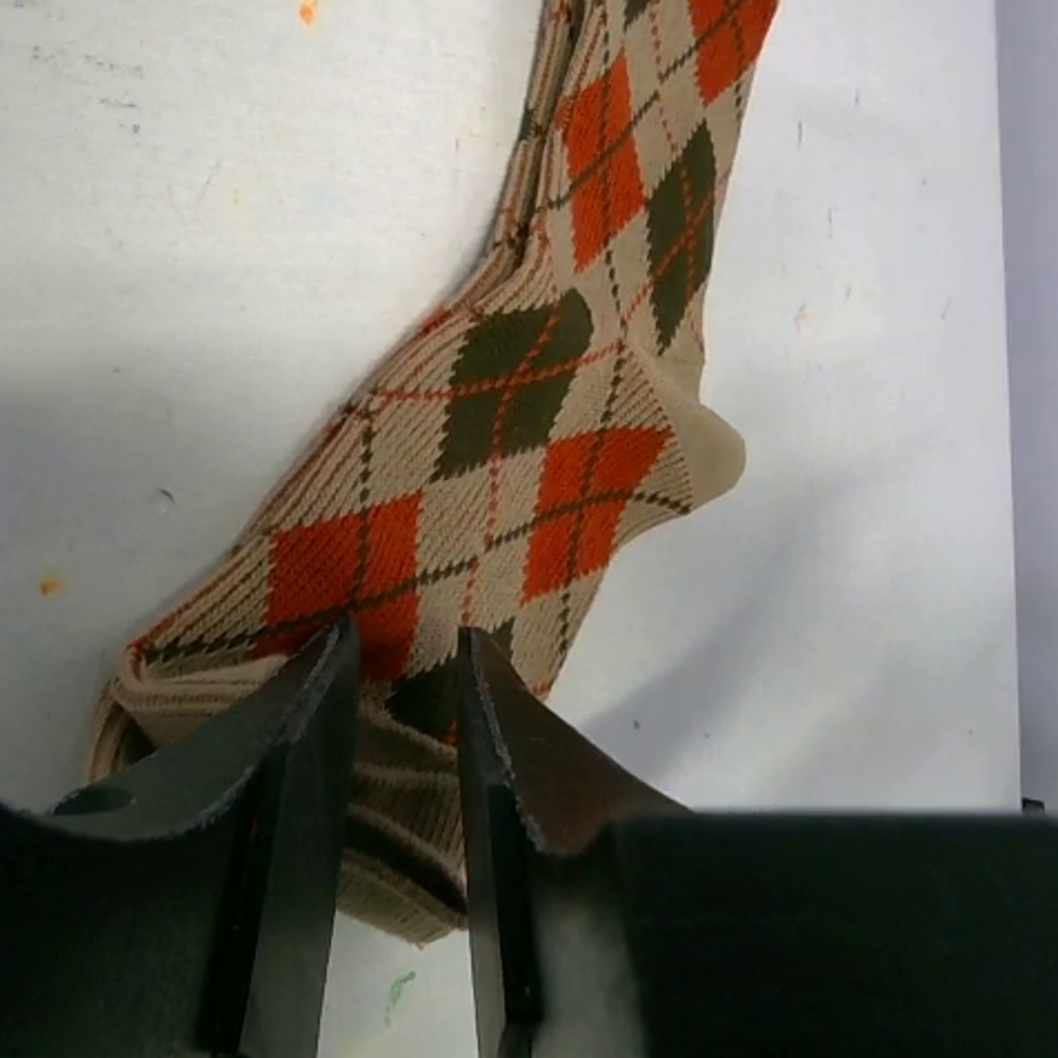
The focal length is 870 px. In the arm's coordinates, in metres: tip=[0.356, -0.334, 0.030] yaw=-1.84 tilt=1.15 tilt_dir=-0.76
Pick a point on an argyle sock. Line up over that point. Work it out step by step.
Argyle sock: at (539, 427)
Going straight down, the gripper lands at: (373, 640)
Offset right in the picture ≈ 0.042 m
Offset up in the picture ≈ 0.043 m
Picture right, in the arm's axes = (cos(yaw), sin(yaw)) = (cos(-1.84), sin(-1.84)) = (-0.266, -0.964)
Picture up, in the arm's axes = (-sin(yaw), cos(yaw)) = (0.964, -0.266)
Move = offset right × picture right + offset up × picture up = 0.042 × (-0.266, -0.964) + 0.043 × (0.964, -0.266) = (0.030, -0.052) m
New position = tip + move = (0.356, -0.334) + (0.030, -0.052) = (0.386, -0.386) m
Distance to move = √(0.030² + (-0.052)²) = 0.060 m
Lined up to begin with (within 0.02 m)? 0.060 ≥ 0.02, so no
